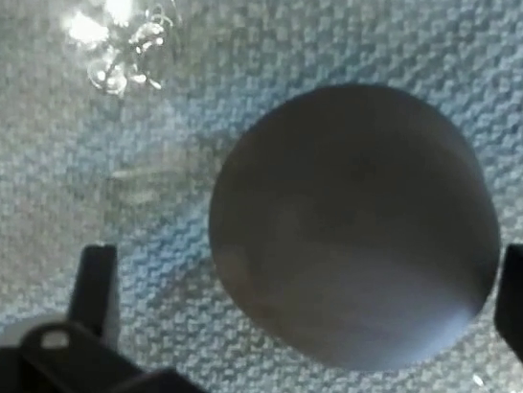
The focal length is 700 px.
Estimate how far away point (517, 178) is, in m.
0.19
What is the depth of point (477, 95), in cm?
18.4
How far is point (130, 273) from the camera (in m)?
0.20
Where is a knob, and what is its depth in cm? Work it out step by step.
Position in the image: (354, 227)
Edge pixels: (232, 152), (486, 298)
Apparent size = sqrt((486 - 232)^2 + (298 - 152)^2) = 293 px
True size: about 6.1 cm
Distance from the camera = focal length * true size / apparent size = 700 * 6.1 / 293 = 14.6 cm
